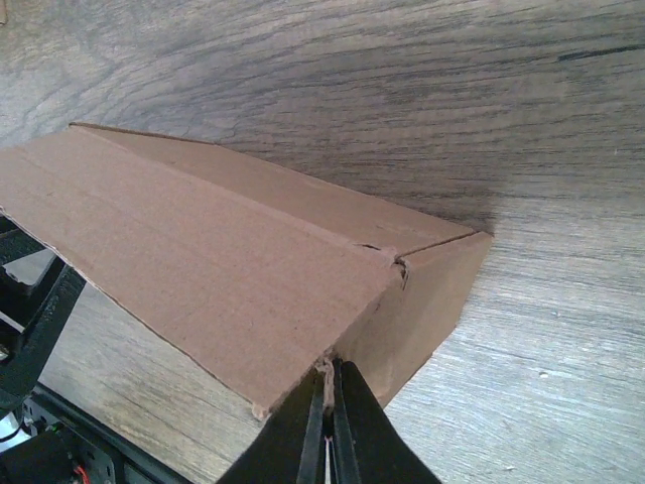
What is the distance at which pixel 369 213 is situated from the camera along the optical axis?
151mm

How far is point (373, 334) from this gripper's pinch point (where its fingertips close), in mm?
16

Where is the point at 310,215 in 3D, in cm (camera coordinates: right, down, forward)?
(-0.3, -0.8, 12.3)

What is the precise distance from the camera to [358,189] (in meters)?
0.21

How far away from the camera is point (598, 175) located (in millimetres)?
148

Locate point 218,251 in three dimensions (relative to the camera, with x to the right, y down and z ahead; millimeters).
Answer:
(-27, 3, 105)

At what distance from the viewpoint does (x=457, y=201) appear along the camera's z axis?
17.9cm

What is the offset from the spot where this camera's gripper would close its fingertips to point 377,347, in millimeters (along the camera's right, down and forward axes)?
(13, -7, 8)

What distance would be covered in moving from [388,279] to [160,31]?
27.3cm

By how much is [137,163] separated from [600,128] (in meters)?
0.17

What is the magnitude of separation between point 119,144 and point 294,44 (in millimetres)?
112

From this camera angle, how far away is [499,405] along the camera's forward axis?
0.588 ft

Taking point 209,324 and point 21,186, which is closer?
point 209,324

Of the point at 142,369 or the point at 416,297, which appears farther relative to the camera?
the point at 142,369

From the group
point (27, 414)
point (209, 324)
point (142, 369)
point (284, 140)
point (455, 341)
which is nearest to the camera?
point (209, 324)

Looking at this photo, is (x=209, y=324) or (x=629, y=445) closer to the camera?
(x=209, y=324)

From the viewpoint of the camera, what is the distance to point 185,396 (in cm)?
31.5

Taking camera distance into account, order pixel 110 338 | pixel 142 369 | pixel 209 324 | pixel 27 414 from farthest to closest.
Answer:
1. pixel 27 414
2. pixel 110 338
3. pixel 142 369
4. pixel 209 324

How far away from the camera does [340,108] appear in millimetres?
205

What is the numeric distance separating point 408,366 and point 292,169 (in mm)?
133

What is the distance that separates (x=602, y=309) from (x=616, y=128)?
2.71 inches

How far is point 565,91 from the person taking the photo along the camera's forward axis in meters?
0.15

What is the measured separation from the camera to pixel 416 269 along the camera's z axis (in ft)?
0.33

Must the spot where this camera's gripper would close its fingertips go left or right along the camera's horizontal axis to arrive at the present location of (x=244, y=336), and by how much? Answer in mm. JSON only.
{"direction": "left", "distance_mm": 18}

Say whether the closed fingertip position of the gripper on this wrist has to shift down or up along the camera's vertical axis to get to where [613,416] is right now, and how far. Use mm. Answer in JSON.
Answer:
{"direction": "down", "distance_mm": 35}

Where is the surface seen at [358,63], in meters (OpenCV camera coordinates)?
(0.019, -0.090, 0.196)

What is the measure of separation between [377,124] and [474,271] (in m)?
0.09
